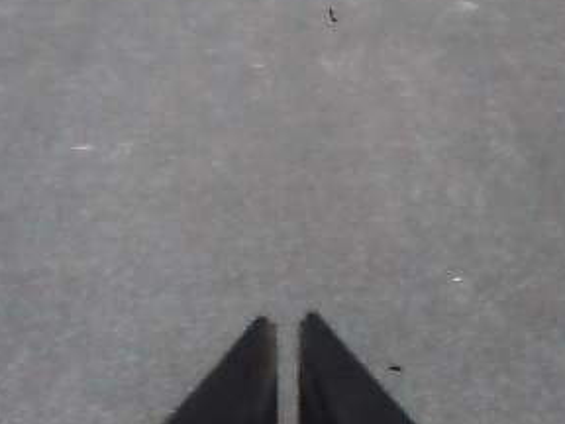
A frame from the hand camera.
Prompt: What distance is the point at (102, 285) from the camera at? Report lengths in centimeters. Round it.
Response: 30 cm.

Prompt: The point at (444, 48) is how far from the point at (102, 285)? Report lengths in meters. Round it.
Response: 0.22 m.

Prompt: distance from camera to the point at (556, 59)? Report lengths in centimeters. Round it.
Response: 43 cm.

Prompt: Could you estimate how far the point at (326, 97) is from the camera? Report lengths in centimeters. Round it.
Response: 40 cm.

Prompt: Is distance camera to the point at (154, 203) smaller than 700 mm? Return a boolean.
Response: True

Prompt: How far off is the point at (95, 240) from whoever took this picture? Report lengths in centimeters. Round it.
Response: 32 cm.

